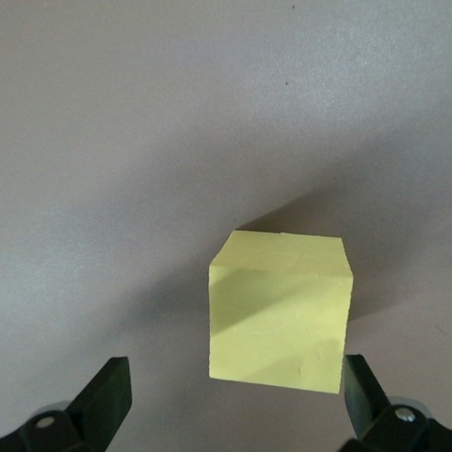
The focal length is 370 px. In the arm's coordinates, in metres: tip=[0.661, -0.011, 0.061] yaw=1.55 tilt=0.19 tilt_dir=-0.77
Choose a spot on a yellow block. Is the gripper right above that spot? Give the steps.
Yellow block: pixel (280, 286)
Where the gripper would land: (241, 348)
Offset right in the picture ≈ 0.018 m
Offset up in the picture ≈ 0.032 m
Picture right, in the arm's axes = (cos(yaw), sin(yaw)) = (cos(1.55), sin(1.55)) = (0.021, 1.000)
Picture up, in the arm's axes = (-sin(yaw), cos(yaw)) = (-1.000, 0.021)
Move = offset right × picture right + offset up × picture up = 0.018 × (0.021, 1.000) + 0.032 × (-1.000, 0.021) = (-0.032, 0.019) m
Goal = tip + move = (0.661, -0.011) + (-0.032, 0.019) = (0.629, 0.008) m
Distance to move = √((-0.032)² + 0.019²) = 0.037 m
Lined up (within 0.02 m)? 0.037 ≥ 0.02, so no
